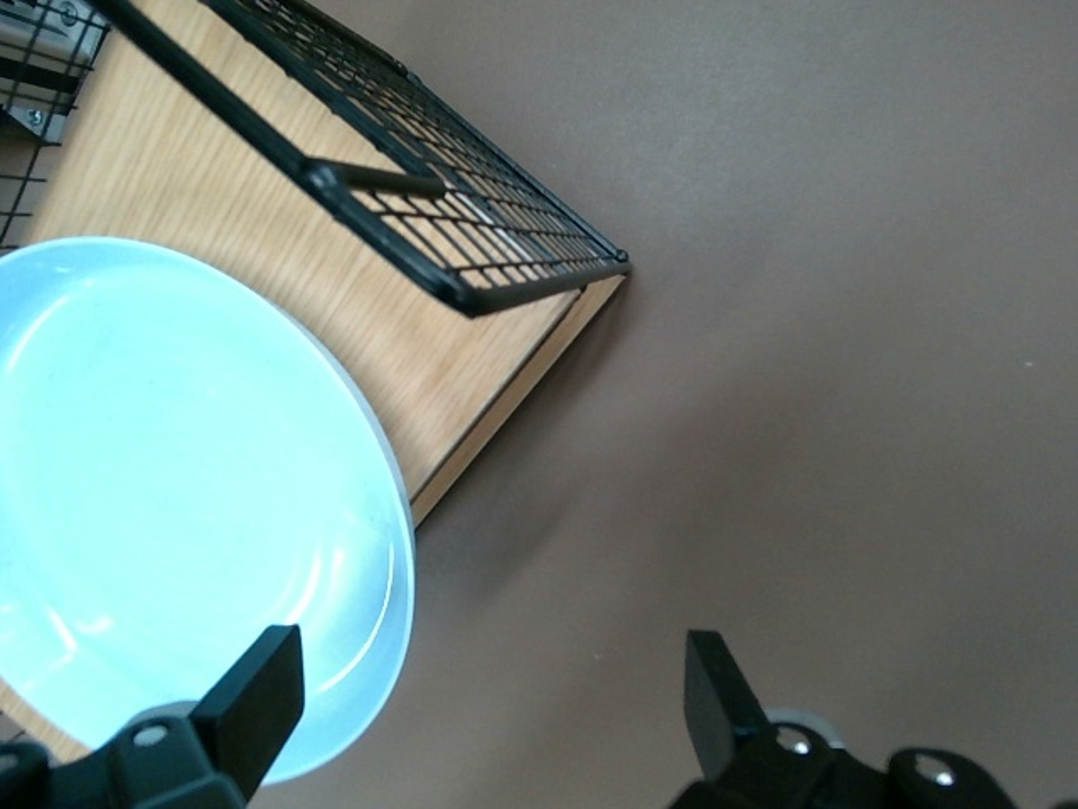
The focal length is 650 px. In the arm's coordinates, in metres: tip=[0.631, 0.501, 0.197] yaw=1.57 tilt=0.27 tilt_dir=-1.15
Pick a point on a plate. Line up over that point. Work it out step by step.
Plate: at (204, 489)
Going straight down, the gripper lands at: (610, 435)
Offset right in the image ≈ -0.118 m
Offset up in the image ≈ 0.019 m (as if seen from straight overhead; perspective puts the point's pixel below the landing spot)
Image right, in the arm's axes = (cos(yaw), sin(yaw)) = (cos(1.57), sin(1.57)) = (0.001, 1.000)
Image up, in the arm's axes = (-sin(yaw), cos(yaw)) = (-1.000, 0.001)
Move = offset right * image right + offset up * image up = -0.118 * (0.001, 1.000) + 0.019 * (-1.000, 0.001) = (-0.019, -0.118) m
New position = tip + move = (0.631, 0.501) + (-0.019, -0.118) = (0.612, 0.383) m
Length of the move = sqrt((-0.019)^2 + (-0.118)^2) = 0.120 m
Lined up already (within 0.02 m)? 0.120 >= 0.02, so no
